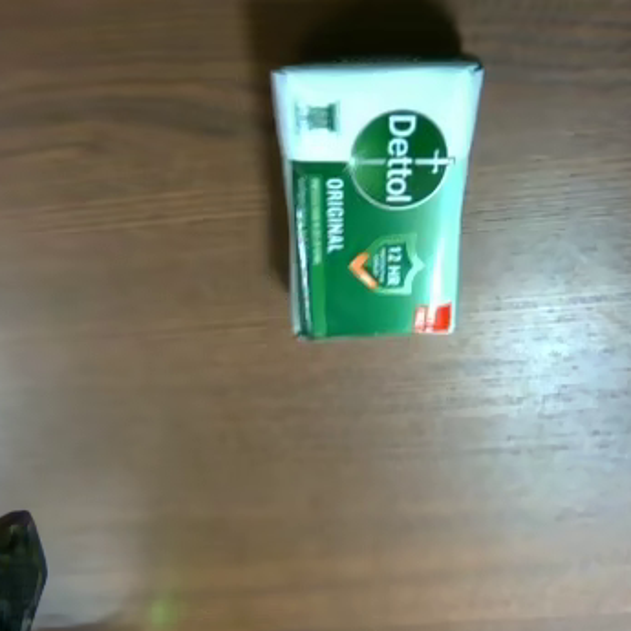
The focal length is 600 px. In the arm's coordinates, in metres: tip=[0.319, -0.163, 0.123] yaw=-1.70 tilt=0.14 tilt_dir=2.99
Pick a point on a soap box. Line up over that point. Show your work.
Soap box: pixel (379, 205)
Where the gripper would land: (328, 262)
Error right in the image ≈ 0.014 m
Error up in the image ≈ 0.019 m
Image right, in the arm's axes = (cos(yaw), sin(yaw)) = (cos(-1.70), sin(-1.70)) = (-0.129, -0.992)
Image up, in the arm's axes = (-sin(yaw), cos(yaw)) = (0.992, -0.129)
Move = error right × image right + error up × image up = 0.014 × (-0.129, -0.992) + 0.019 × (0.992, -0.129) = (0.017, -0.016) m
Goal = tip + move = (0.319, -0.163) + (0.017, -0.016) = (0.336, -0.179) m
Distance to move = √(0.017² + (-0.016)²) = 0.023 m
Lined up already (within 0.02 m)? 0.023 ≥ 0.02, so no
